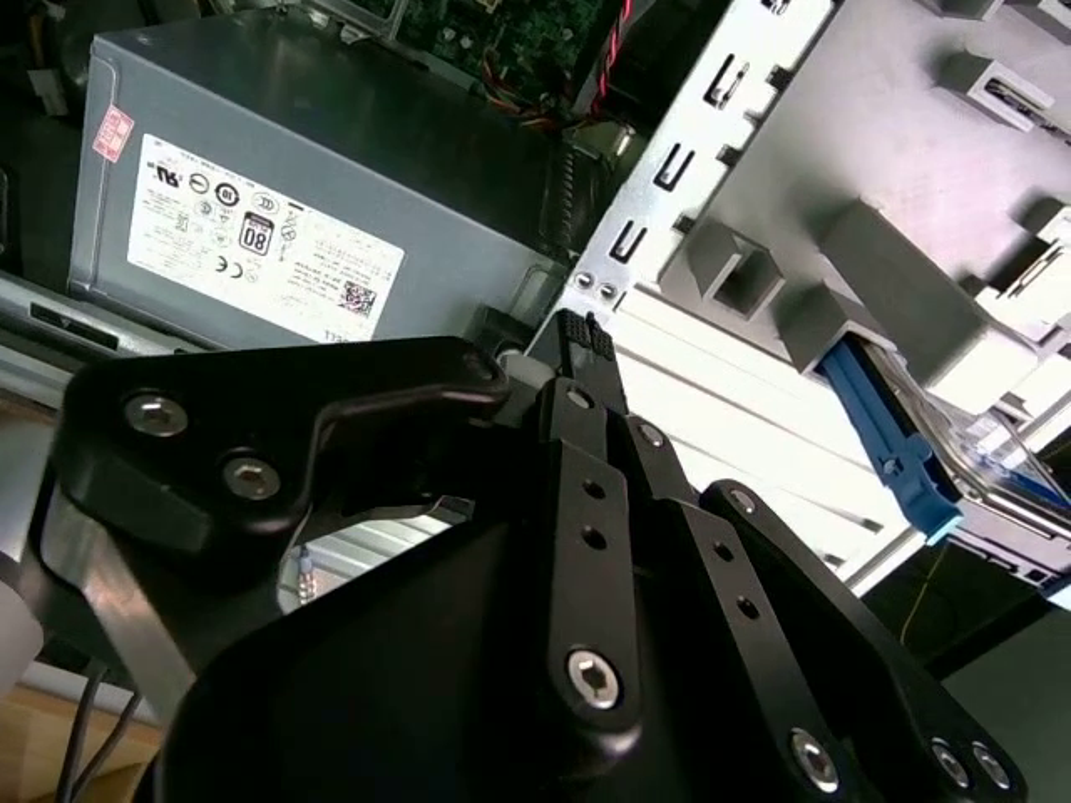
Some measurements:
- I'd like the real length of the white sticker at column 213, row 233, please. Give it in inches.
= 3.0
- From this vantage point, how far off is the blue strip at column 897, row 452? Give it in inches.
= 10.6
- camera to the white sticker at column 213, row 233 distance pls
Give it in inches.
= 7.7
